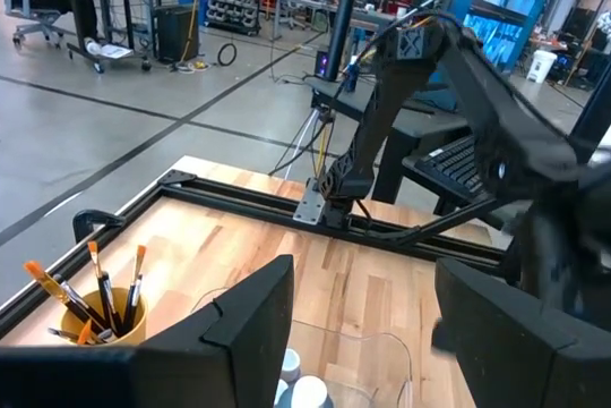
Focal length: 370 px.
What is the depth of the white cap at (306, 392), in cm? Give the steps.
Real size ≈ 2.8 cm
Edges: (293, 392), (327, 392)
Size in the image = 327 − 293 = 34 px
Distance from the camera = focal length × real size / size in the image = 370 × 2.8 / 34 = 30.5 cm
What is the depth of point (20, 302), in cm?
48.3
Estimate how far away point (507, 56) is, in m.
1.152
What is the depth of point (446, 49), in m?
0.406
